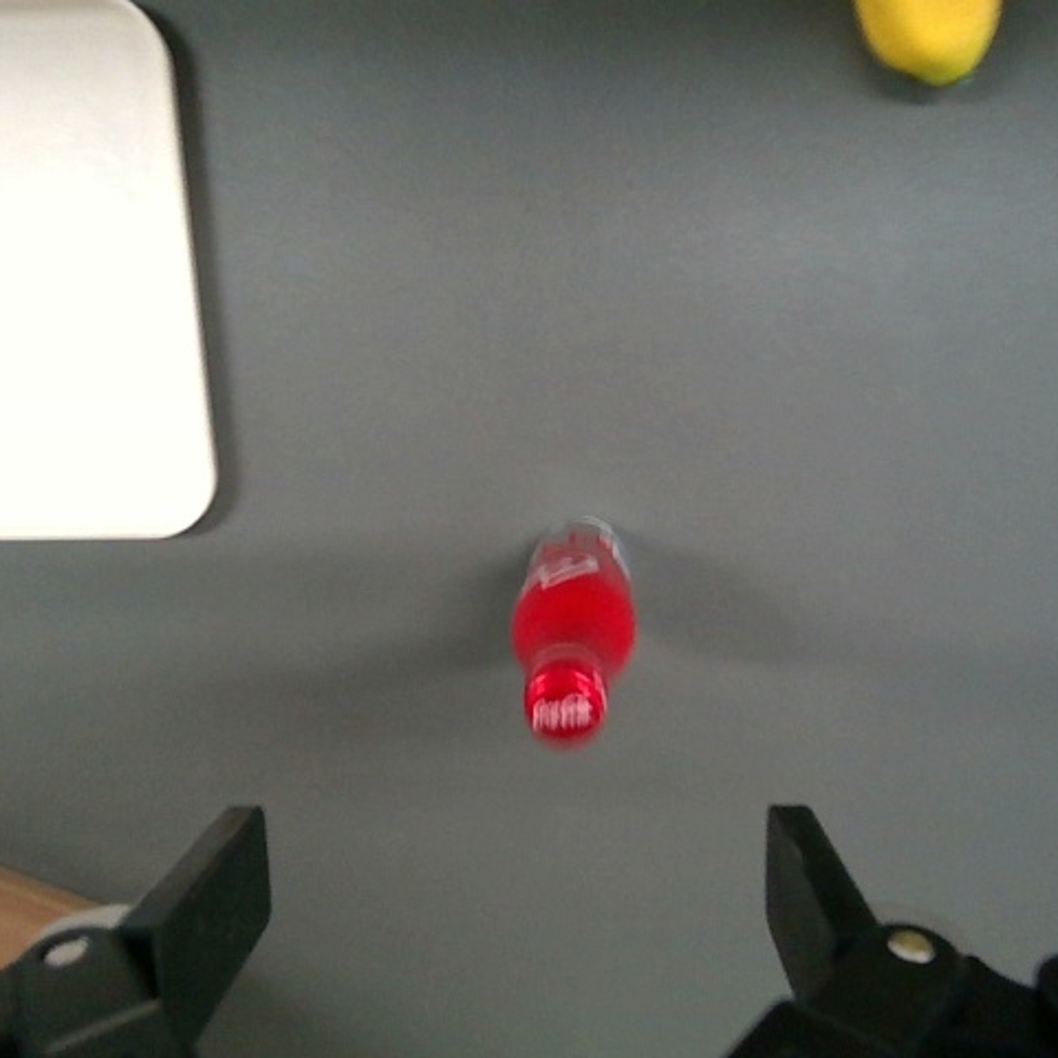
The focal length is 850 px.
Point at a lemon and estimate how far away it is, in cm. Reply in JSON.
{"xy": [929, 34], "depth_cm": 35.0}
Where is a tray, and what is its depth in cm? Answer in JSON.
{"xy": [23, 287], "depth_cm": 43.5}
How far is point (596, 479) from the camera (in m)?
0.441
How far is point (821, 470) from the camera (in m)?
0.436
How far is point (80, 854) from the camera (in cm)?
49.6
